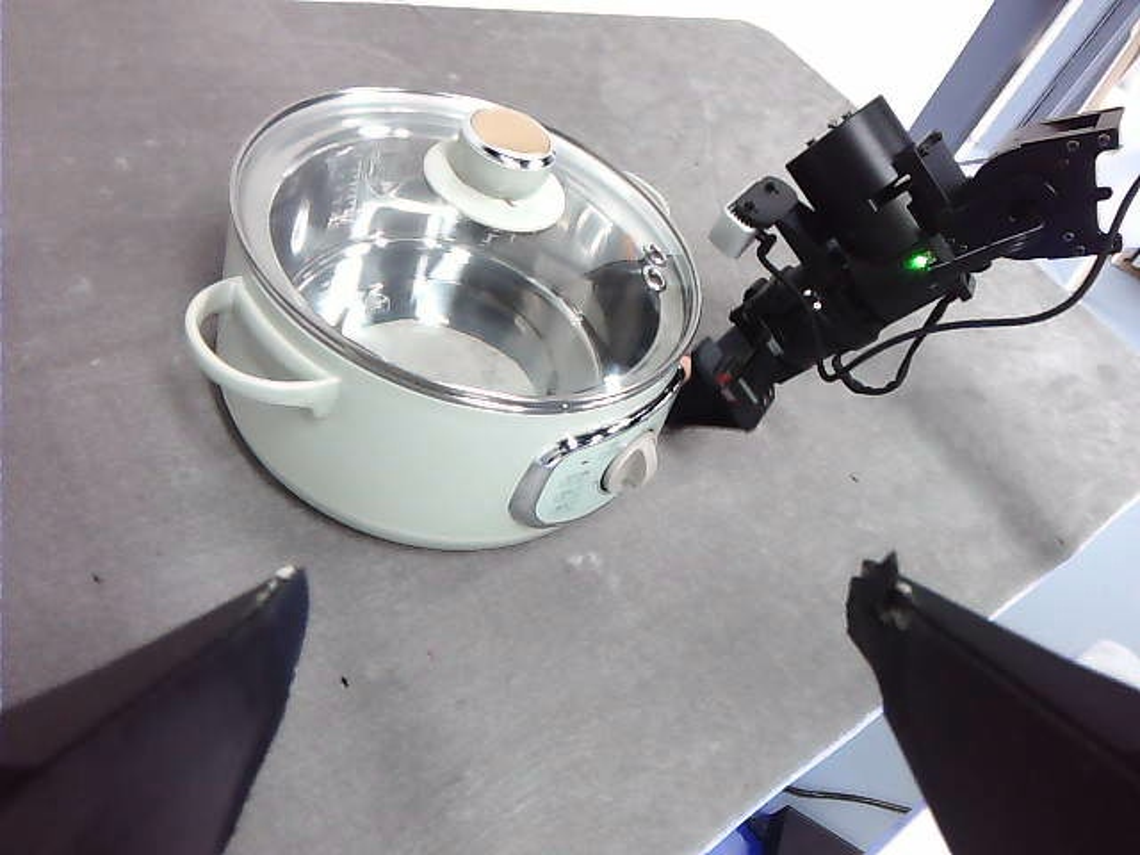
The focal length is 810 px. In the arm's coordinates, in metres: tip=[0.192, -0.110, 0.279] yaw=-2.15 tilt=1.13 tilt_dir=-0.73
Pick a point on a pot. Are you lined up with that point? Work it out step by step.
Pot: pixel (446, 446)
Where the gripper would land if lowered vertically: below the picture
Offset right in the picture ≈ -0.013 m
Offset up in the picture ≈ 0.168 m
Picture right, in the arm's axes = (cos(yaw), sin(yaw)) = (cos(-2.15), sin(-2.15)) = (-0.547, -0.837)
Picture up, in the arm's axes = (-sin(yaw), cos(yaw)) = (0.837, -0.547)
Move = offset right * picture right + offset up * picture up = -0.013 * (-0.547, -0.837) + 0.168 * (0.837, -0.547) = (0.148, -0.081) m
New position = tip + move = (0.192, -0.110) + (0.148, -0.081) = (0.340, -0.191) m
Distance to move = sqrt(0.148^2 + (-0.081)^2) = 0.169 m
Lined up (within 0.02 m)? 0.169 >= 0.02, so no
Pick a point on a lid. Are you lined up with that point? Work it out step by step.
Lid: pixel (490, 212)
Where the gripper would land if lowered vertically: below the picture
Offset right in the picture ≈ -0.014 m
Offset up in the picture ≈ 0.256 m
Picture right, in the arm's axes = (cos(yaw), sin(yaw)) = (cos(-2.15), sin(-2.15)) = (-0.547, -0.837)
Picture up, in the arm's axes = (-sin(yaw), cos(yaw)) = (0.837, -0.547)
Move = offset right * picture right + offset up * picture up = -0.014 * (-0.547, -0.837) + 0.256 * (0.837, -0.547) = (0.222, -0.128) m
New position = tip + move = (0.192, -0.110) + (0.222, -0.128) = (0.414, -0.238) m
Distance to move = sqrt(0.222^2 + (-0.128)^2) = 0.256 m
Lined up (within 0.02 m)? 0.256 >= 0.02, so no
